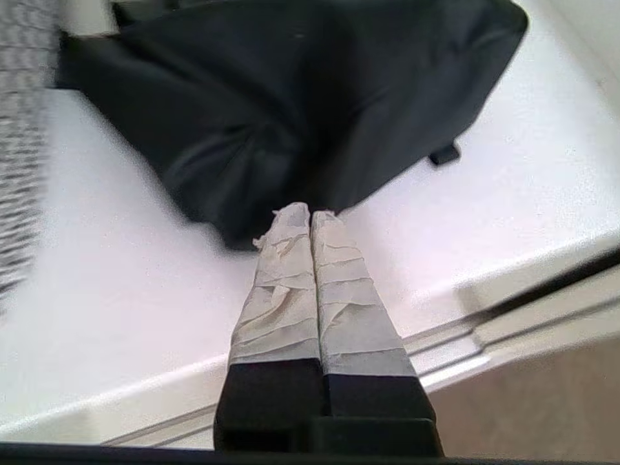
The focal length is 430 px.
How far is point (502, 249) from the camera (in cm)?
40.5
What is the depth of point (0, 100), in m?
0.281
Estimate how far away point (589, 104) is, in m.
0.506
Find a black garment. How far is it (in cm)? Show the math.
Pixel: (278, 99)
Endpoints: (138, 150), (517, 43)
Size in pixels = √((517 - 138)² + (150 - 43)²) = 394 px
Actual size ≈ 32.9 cm
Depth = focal length · actual size / size in pixels = 430 · 32.9 / 394 = 35.9 cm
